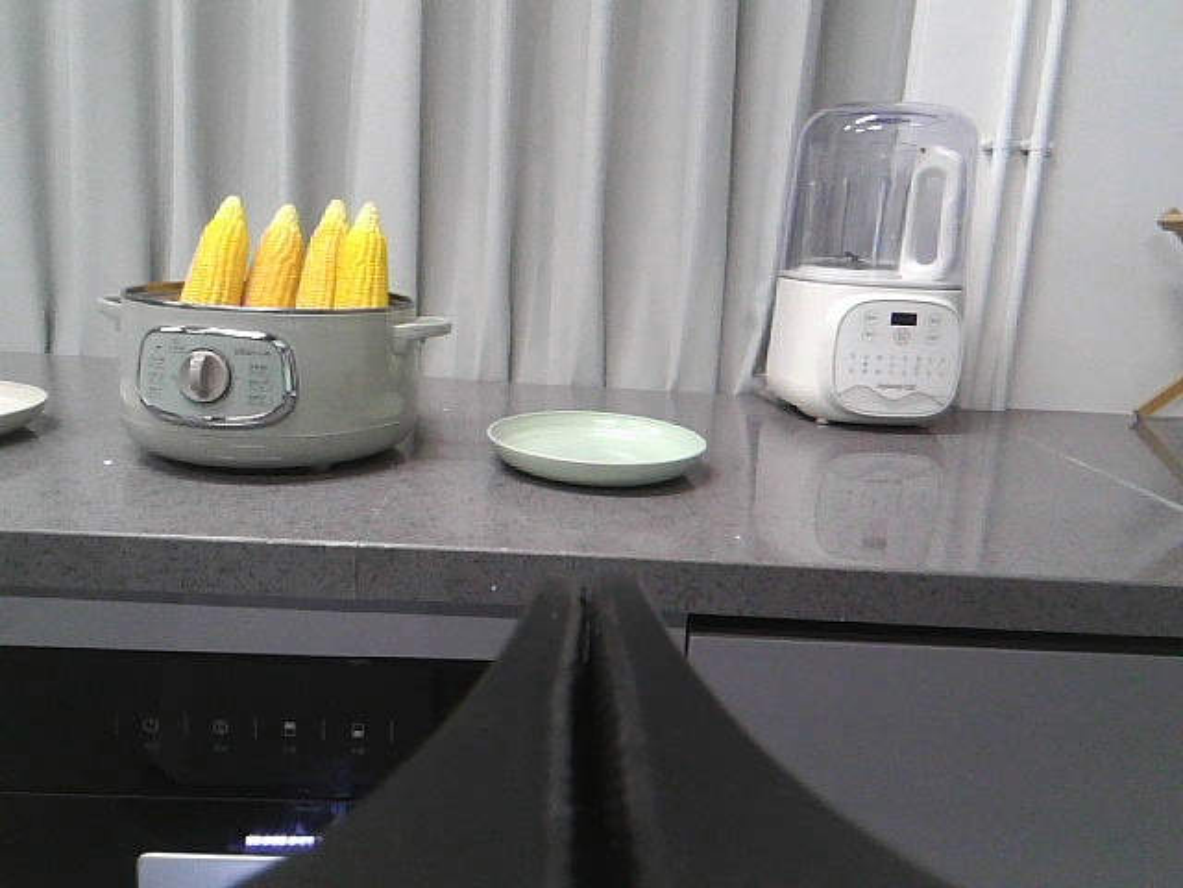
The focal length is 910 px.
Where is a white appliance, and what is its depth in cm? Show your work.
Pixel: (864, 341)
Endpoints: (784, 256), (963, 269)
Span in the image = √((963 − 784)² + (269 − 256)²) = 179 px
Physical span ≈ 21.1 cm
Distance from the camera = focal length × physical span / span in the image = 910 × 21.1 / 179 = 107.3 cm
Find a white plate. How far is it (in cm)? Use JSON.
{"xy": [23, 402], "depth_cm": 85.8}
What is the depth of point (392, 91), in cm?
114.2
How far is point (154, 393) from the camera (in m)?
0.701
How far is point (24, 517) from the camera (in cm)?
62.0
